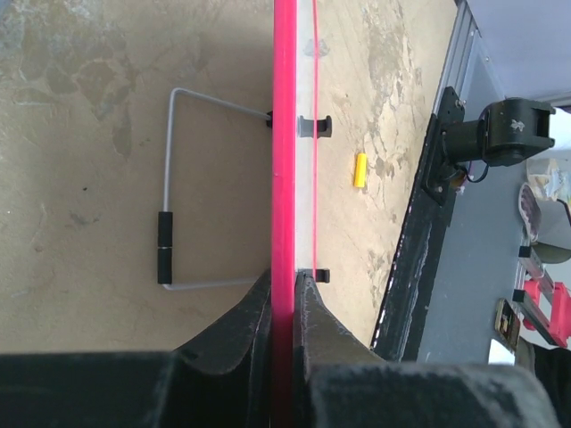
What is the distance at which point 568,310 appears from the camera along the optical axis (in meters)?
0.998

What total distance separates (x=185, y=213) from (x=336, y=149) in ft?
0.668

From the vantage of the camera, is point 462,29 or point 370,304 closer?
point 370,304

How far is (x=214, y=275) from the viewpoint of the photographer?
1.068ft

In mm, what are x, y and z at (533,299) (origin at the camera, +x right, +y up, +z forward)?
(619, -213, 913)

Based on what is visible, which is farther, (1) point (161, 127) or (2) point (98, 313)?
(1) point (161, 127)

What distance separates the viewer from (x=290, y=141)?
0.341ft

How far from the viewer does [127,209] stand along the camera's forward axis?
277 millimetres

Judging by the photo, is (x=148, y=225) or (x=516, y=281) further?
(x=516, y=281)

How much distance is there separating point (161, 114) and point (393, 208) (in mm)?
335

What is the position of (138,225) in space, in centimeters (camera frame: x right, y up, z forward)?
(-10.5, -0.8, 28.2)

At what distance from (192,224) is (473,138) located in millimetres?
447

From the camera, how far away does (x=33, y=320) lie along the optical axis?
0.238m

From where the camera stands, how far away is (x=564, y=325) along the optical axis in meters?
0.992

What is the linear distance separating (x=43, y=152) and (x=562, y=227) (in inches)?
52.60

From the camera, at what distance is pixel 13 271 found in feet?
0.760

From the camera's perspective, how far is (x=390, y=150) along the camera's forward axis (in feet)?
1.691

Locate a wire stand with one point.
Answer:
(166,188)
